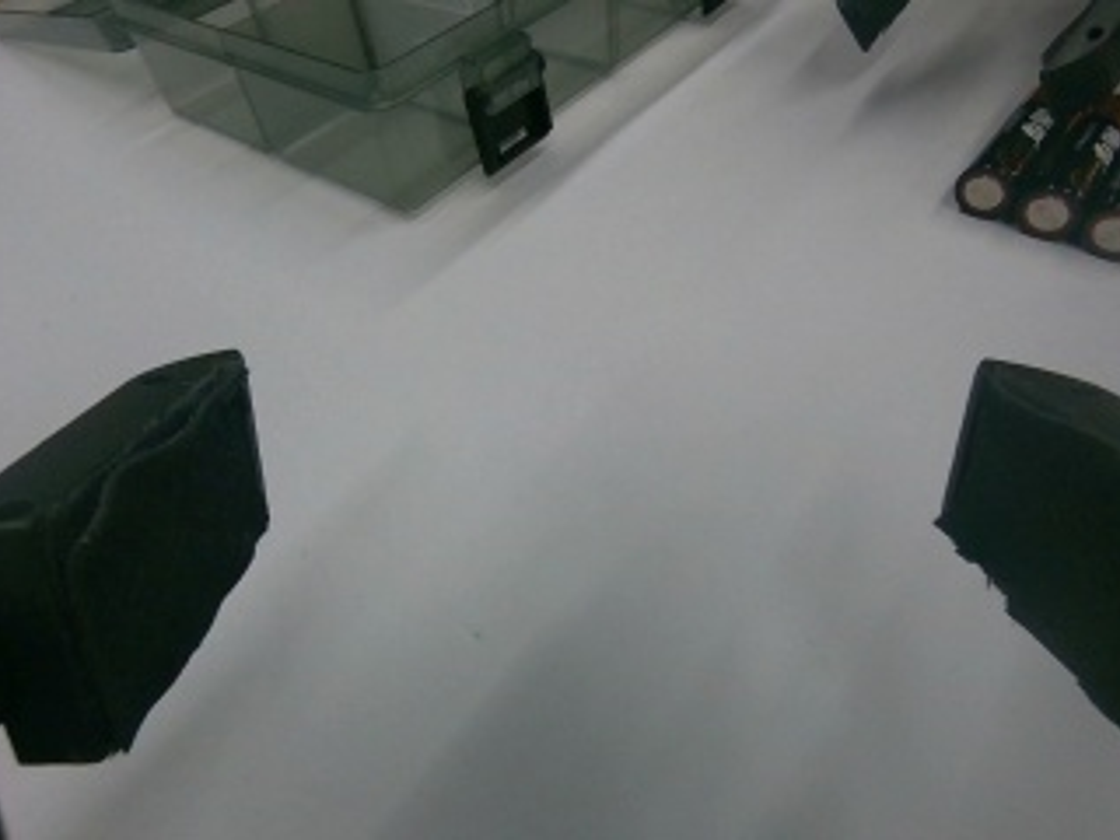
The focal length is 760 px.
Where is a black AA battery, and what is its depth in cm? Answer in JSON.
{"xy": [1072, 173], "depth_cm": 17.7}
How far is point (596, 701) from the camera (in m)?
0.12
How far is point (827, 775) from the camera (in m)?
0.11
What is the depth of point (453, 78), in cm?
19.9
